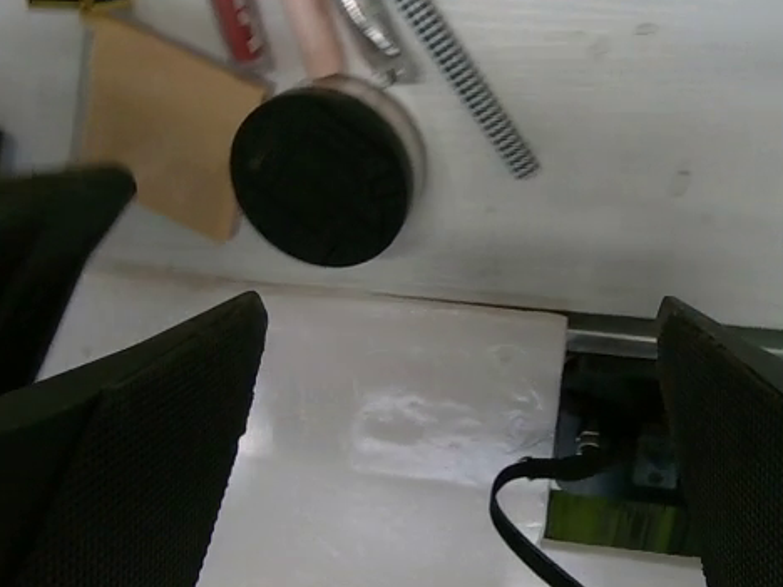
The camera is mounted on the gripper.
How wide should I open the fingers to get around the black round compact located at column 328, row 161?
about 6.1 centimetres

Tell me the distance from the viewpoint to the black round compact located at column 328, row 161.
about 21.1 centimetres

